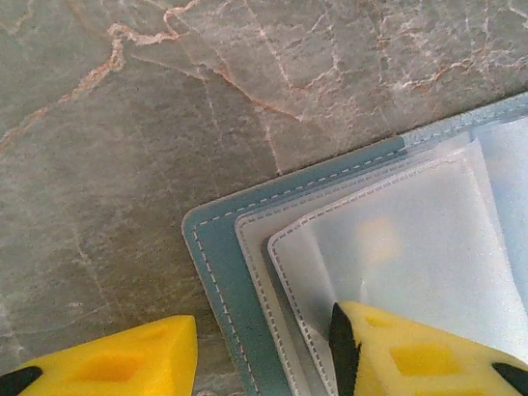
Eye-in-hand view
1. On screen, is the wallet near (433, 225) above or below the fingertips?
The wallet near (433, 225) appears above the fingertips in the camera image.
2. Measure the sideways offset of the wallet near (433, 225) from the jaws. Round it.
Laterally, the wallet near (433, 225) lies away from the gripper tips by 4 cm to the right.
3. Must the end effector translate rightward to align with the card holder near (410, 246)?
Yep.
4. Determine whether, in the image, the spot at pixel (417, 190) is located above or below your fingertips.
The spot at pixel (417, 190) appears above the fingertips in the image.
